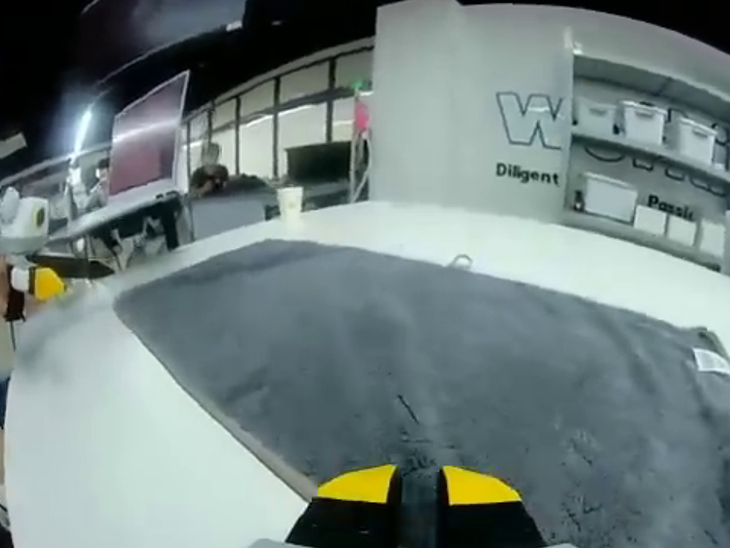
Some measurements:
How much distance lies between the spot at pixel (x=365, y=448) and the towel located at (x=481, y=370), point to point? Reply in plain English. 3.9 in or so.
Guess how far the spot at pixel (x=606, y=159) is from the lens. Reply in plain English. I'd estimate 73.6 in.
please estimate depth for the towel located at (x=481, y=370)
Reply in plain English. The towel located at (x=481, y=370) sits about 7.9 in away.
